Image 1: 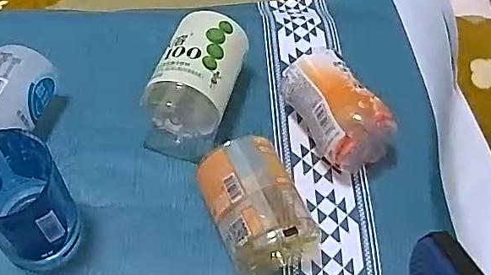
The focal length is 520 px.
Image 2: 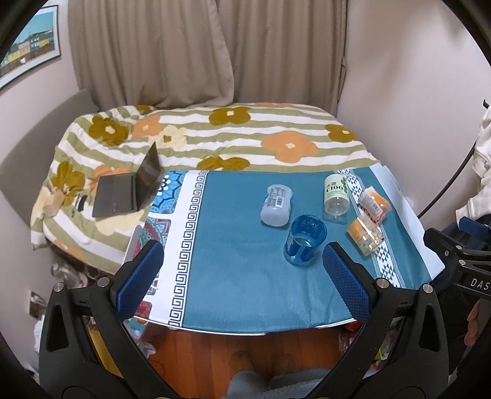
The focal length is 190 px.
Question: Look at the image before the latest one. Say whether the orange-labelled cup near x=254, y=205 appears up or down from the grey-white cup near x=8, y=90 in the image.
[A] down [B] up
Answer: A

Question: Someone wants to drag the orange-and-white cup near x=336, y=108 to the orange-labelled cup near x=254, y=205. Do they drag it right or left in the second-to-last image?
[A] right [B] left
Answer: B

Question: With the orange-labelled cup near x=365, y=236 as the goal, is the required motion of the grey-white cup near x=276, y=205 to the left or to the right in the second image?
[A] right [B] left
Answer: A

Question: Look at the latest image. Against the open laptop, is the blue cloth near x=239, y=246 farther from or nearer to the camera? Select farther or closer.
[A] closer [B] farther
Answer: A

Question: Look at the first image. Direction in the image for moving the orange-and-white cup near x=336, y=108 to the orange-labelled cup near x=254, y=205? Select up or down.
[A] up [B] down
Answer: B

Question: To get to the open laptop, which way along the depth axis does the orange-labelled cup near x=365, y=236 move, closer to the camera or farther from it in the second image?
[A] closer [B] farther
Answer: B

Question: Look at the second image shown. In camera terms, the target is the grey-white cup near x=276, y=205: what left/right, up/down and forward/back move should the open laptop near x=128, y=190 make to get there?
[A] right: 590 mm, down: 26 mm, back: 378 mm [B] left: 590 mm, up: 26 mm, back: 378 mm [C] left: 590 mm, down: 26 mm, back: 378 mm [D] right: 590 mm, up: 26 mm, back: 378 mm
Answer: A

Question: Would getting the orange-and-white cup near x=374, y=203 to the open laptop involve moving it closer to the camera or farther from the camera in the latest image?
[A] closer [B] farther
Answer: B

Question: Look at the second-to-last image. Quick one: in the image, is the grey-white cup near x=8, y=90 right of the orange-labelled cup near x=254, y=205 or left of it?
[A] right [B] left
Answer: B

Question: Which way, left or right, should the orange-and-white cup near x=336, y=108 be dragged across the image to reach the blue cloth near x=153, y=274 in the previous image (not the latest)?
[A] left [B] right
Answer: A

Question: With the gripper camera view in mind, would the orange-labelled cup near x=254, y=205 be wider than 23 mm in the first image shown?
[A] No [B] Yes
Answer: B

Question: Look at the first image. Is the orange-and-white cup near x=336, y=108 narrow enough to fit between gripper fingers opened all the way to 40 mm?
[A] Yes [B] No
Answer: B

